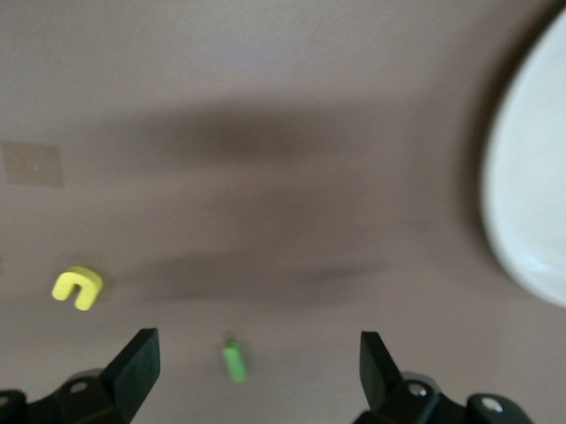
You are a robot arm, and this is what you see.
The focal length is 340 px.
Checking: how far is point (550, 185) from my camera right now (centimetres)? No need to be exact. About 19 centimeters
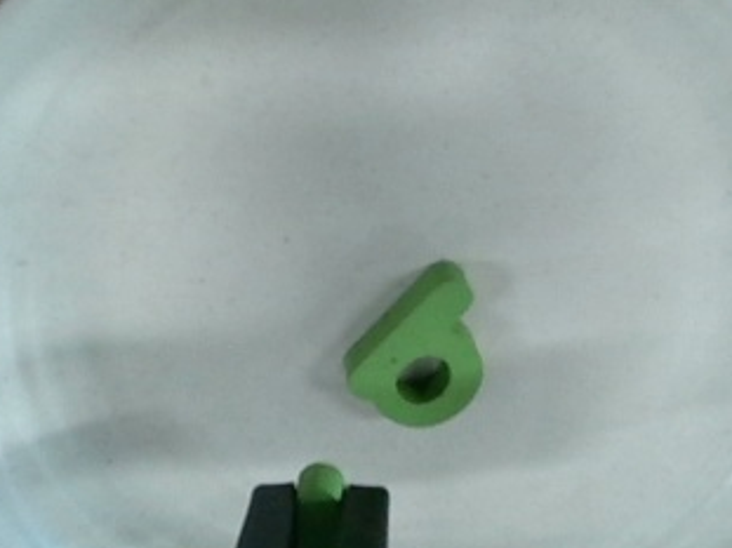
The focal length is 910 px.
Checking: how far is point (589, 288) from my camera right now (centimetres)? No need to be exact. About 19 centimeters
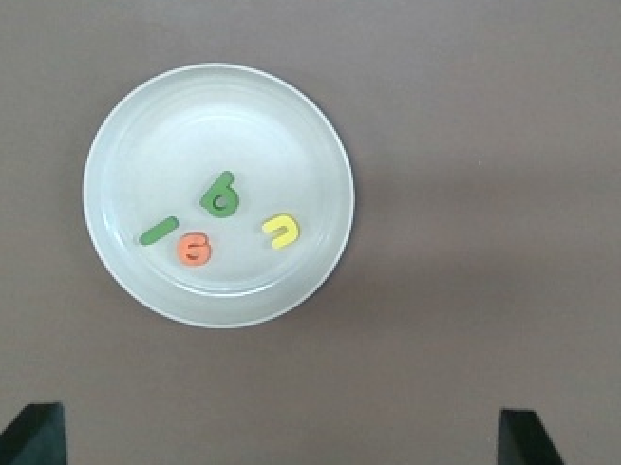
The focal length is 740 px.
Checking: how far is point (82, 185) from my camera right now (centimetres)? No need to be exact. About 57 centimeters
